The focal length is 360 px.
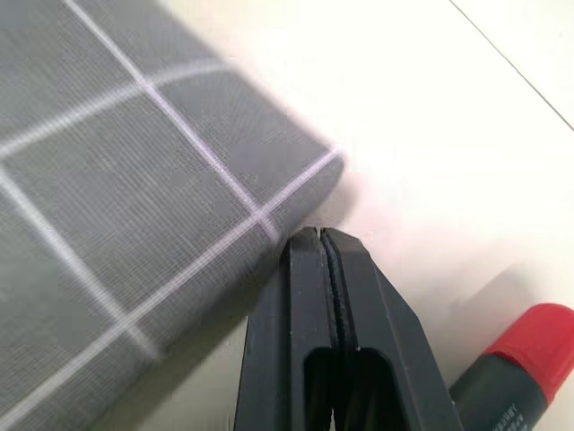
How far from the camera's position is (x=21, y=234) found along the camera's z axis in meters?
0.07

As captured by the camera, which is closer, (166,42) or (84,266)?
(84,266)

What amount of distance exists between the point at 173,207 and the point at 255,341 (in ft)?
0.10

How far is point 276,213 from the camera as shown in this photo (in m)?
0.08

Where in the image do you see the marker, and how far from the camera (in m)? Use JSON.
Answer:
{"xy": [513, 357], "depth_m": 0.094}

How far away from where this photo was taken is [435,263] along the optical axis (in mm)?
110

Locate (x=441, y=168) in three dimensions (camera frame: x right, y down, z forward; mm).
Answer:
(56, -17, 126)

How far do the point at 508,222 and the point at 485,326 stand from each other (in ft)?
0.13

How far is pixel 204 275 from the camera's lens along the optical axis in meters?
0.07

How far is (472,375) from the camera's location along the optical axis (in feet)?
0.31

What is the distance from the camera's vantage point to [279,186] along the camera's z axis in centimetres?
8.2

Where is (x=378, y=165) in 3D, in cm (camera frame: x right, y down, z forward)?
(3.2, -1.7, 11.9)

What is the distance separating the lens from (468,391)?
90 millimetres

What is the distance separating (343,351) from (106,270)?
0.04 meters

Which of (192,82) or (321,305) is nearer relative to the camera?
(321,305)

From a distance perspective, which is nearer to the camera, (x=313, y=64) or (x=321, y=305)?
(x=321, y=305)

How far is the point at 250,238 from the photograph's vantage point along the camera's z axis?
0.248 feet
